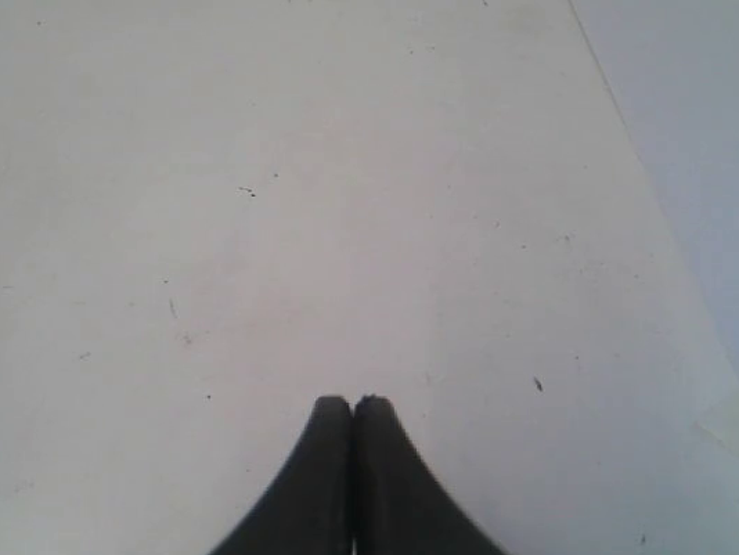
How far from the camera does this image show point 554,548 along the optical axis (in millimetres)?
226

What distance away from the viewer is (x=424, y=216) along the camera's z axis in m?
0.303

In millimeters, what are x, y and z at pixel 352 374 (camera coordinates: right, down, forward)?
(-6, 36, 254)

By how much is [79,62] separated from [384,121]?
0.521ft

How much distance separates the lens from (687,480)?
0.245 m

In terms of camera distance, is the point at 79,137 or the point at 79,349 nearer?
the point at 79,349

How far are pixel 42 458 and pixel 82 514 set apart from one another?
2.4cm

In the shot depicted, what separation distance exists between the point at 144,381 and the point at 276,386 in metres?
0.047

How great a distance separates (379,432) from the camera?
10.1 cm

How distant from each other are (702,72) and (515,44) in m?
0.106

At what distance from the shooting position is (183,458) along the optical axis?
0.231 metres

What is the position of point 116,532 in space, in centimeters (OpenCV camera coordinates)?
(-8.0, 8.1, 21.6)

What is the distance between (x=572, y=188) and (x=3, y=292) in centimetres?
24.9

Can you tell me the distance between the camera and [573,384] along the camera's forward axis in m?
0.262

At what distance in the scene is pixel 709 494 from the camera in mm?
243

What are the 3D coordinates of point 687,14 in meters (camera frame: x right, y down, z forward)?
(0.198, -0.164, 0.435)

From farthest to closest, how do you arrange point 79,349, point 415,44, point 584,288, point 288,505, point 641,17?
1. point 641,17
2. point 415,44
3. point 584,288
4. point 79,349
5. point 288,505

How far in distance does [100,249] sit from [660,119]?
0.934ft

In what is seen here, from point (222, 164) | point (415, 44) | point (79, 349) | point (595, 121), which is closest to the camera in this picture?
point (79, 349)

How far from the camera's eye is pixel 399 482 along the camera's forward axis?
0.288 feet

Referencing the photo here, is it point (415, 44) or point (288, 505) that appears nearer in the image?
point (288, 505)

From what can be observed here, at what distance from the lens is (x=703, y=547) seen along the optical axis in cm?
23.3

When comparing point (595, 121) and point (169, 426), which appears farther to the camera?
point (595, 121)
